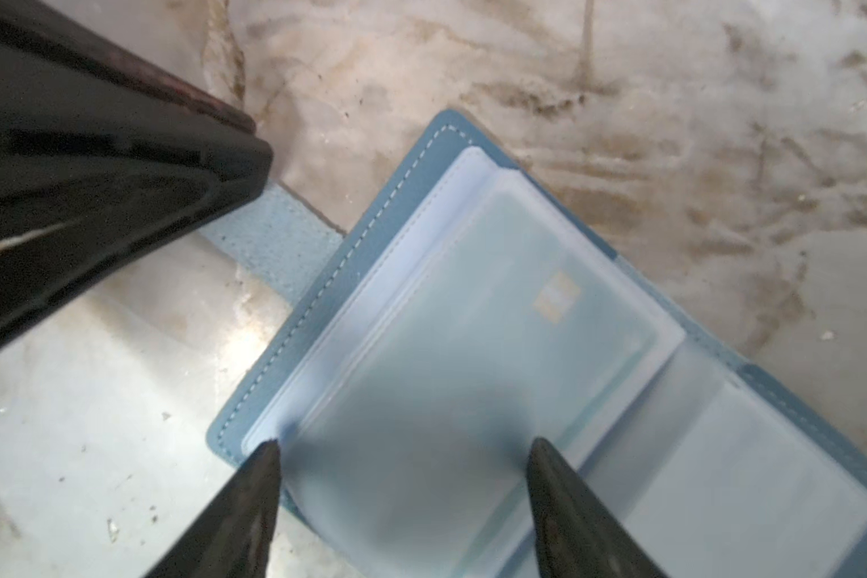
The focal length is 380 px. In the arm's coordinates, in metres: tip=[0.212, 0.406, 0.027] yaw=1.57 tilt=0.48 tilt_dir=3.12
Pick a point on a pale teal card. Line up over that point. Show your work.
Pale teal card: at (512, 307)
Where the gripper would land: (407, 461)
Offset right in the picture ≈ 0.026 m
Offset up in the picture ≈ 0.036 m
Picture right, in the arm's axes = (cos(yaw), sin(yaw)) = (cos(1.57), sin(1.57)) = (0.001, 1.000)
Picture up, in the arm's axes = (-sin(yaw), cos(yaw)) = (-1.000, 0.001)
Move = offset right × picture right + offset up × picture up = 0.026 × (0.001, 1.000) + 0.036 × (-1.000, 0.001) = (-0.036, 0.026) m
Goal = tip + move = (0.212, 0.406) + (-0.036, 0.026) = (0.176, 0.432) m
Length of the move = √((-0.036)² + 0.026²) = 0.044 m
Lined up before moving (within 0.02 m)? 0.044 ≥ 0.02, so no
